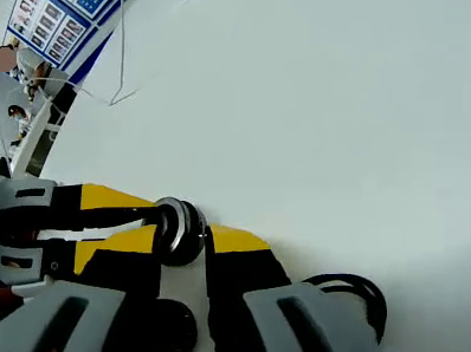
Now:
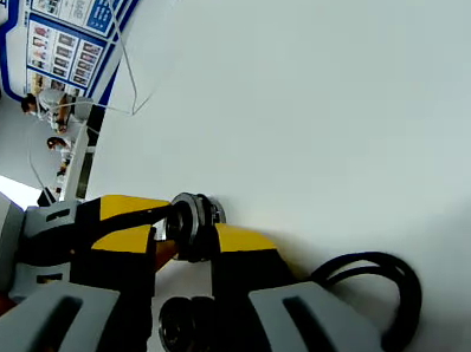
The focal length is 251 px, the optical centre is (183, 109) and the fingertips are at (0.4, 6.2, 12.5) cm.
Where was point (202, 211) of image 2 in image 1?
[189, 218]
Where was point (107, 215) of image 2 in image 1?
[89, 205]
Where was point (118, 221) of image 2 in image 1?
[101, 214]
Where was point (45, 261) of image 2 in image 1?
[13, 242]
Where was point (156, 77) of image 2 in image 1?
[146, 73]
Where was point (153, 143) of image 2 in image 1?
[130, 140]
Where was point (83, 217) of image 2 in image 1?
[59, 202]
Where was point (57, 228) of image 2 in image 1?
[28, 207]
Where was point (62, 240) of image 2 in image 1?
[32, 222]
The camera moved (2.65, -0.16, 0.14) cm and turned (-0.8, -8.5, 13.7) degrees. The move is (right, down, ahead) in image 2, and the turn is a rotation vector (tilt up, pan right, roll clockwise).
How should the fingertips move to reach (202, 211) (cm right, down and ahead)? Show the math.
In image 1: (189, 218)
Lens distortion: small
Corrected for the turn = (189, 218) rotated by (0.8, 8.5, -13.7) degrees = (252, 207)
Parallax in x = 252 - 202 = 50 px
Pixels from centre = 252 - 183 = 69 px
Depth = (focal length * move right - pixels from centre * move ahead) / parallax = (251 * 2.65 - 69 * 0.14) / 50 = (665.15 - 9.66) / 50 = 655.49 / 50 = 13.1 cm
Right of the camera ~ 1.1 cm
Down from the camera ~ 5.7 cm
From the fingertips = (right, down, depth) - fingertips = (1.1, 5.7, 13.1) - (0.4, 6.2, 12.5) = (0.7, -0.5, 0.6) cm
Between the fingers? maybe
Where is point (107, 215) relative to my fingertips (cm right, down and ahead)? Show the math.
In image 1: (89, 205)
Lens distortion: large, but it has little effect on this depth
Corrected for the turn = (89, 205) rotated by (0.8, 8.5, -13.7) degrees = (153, 212)
Parallax in x = 153 - 107 = 46 px
Pixels from centre = 153 - 183 = -30 px
Depth = (focal length * move right - pixels from centre * move ahead) / parallax = (251 * 2.65 - (-30) * 0.14) / 46 = (665.15 - (-4.2)) / 46 = 669.35 / 46 = 14.6 cm
Right of the camera ~ -4.9 cm
Down from the camera ~ 6.8 cm
From the fingertips = (right, down, depth) - fingertips = (-4.9, 6.8, 14.6) - (0.4, 6.2, 12.5) = (-5.3, 0.6, 2.1) cm
Between the fingers? no
